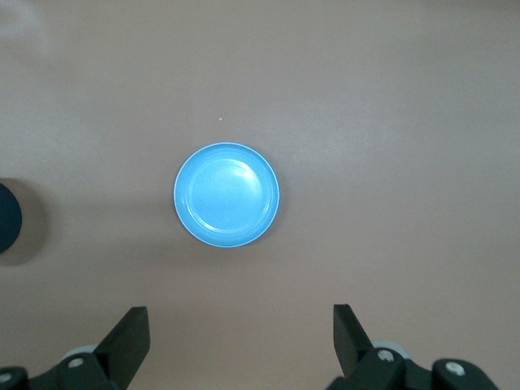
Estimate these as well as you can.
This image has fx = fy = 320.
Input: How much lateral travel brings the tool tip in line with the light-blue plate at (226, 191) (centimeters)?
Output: Left 5 centimeters
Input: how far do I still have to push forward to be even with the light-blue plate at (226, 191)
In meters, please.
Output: 0.44 meters
